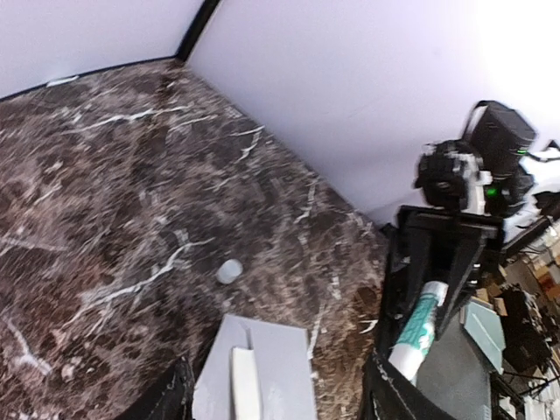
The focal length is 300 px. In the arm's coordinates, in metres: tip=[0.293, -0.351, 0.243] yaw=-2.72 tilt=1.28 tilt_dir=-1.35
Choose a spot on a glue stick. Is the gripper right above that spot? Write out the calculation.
Glue stick: at (411, 349)
Going straight down, the gripper lands at: (147, 412)
Offset right in the image ≈ 0.115 m
Offset up in the image ≈ 0.029 m
Image right, in the arm's axes = (cos(yaw), sin(yaw)) = (cos(-2.72), sin(-2.72)) = (-0.912, -0.409)
Image up, in the arm's axes = (-sin(yaw), cos(yaw)) = (0.409, -0.912)
Move = offset right · image right + offset up · image up = 0.115 · (-0.912, -0.409) + 0.029 · (0.409, -0.912) = (-0.093, -0.073) m
Target = tip + move = (0.293, -0.351) + (-0.093, -0.073) = (0.200, -0.424) m
Distance to move = √((-0.093)² + (-0.073)²) = 0.118 m
Lined up (within 0.02 m)? 0.118 ≥ 0.02, so no
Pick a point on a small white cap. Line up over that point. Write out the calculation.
Small white cap: at (230, 270)
Going straight down, the gripper lands at: (147, 412)
Offset right in the image ≈ 0.063 m
Offset up in the image ≈ 0.183 m
Image right, in the arm's axes = (cos(yaw), sin(yaw)) = (cos(-2.72), sin(-2.72)) = (-0.912, -0.409)
Image up, in the arm's axes = (-sin(yaw), cos(yaw)) = (0.409, -0.912)
Move = offset right · image right + offset up · image up = 0.063 · (-0.912, -0.409) + 0.183 · (0.409, -0.912) = (0.017, -0.193) m
Target = tip + move = (0.293, -0.351) + (0.017, -0.193) = (0.310, -0.544) m
Distance to move = √(0.017² + (-0.193)²) = 0.194 m
Lined up before moving (within 0.02 m)? 0.194 ≥ 0.02, so no
